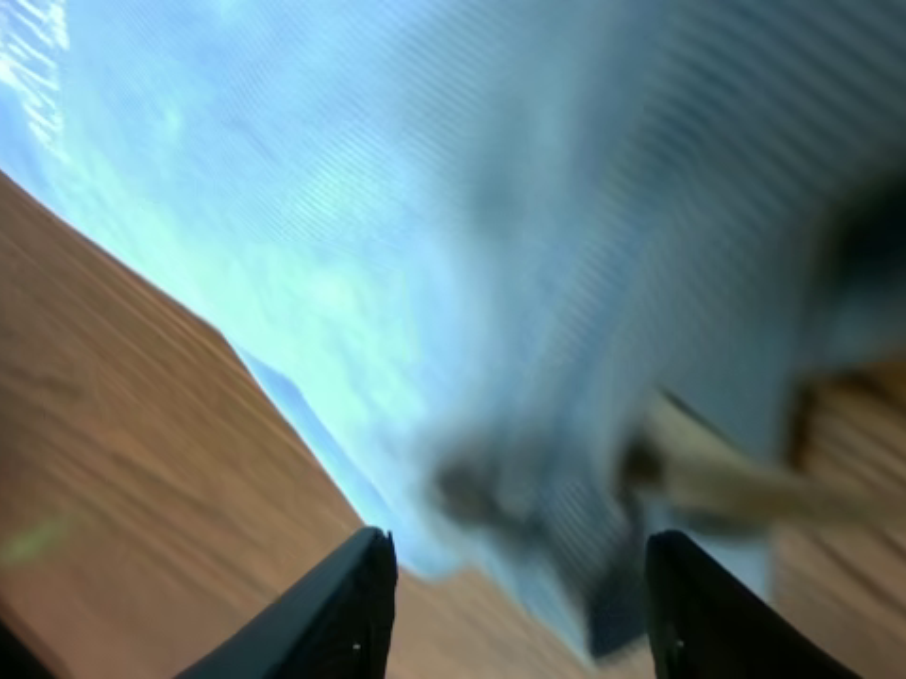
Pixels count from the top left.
[request] How far must you still advance to be level with the light blue garment @ (487, 204)? Reply in plain English.
[reply] In the pointing direction, the distance still to close between the jaws and the light blue garment @ (487, 204) is 5.8 centimetres.
[request] In the left-right direction, how far is the light blue garment @ (487, 204) from the fingers? Reply in plain English.
[reply] To line the gripper up with the light blue garment @ (487, 204), it needs to move 0.7 centimetres to the left.
[request] Along the gripper frame's vertical axis, how far is the light blue garment @ (487, 204) from where the gripper points? Reply in plain English.
[reply] Viewed through the wrist-mounted camera, the light blue garment @ (487, 204) is displaced vertically from the gripper's boresight by 4.3 centimetres up.
